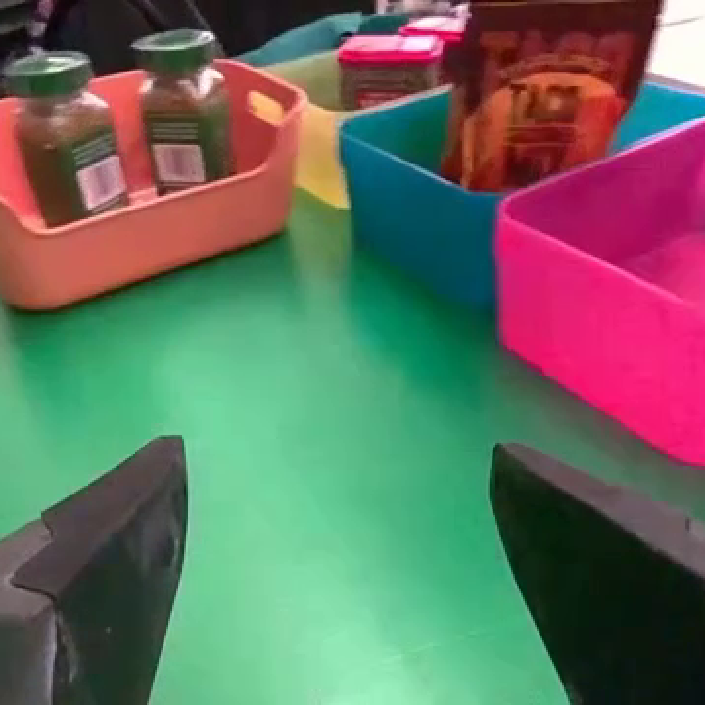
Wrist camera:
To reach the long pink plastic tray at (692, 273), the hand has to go right.
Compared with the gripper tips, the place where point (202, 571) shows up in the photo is lower.
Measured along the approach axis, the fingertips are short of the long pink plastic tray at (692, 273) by 0.232 metres.
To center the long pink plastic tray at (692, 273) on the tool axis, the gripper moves 0.201 metres right and 0.021 metres down.
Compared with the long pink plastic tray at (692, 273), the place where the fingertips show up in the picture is lower.
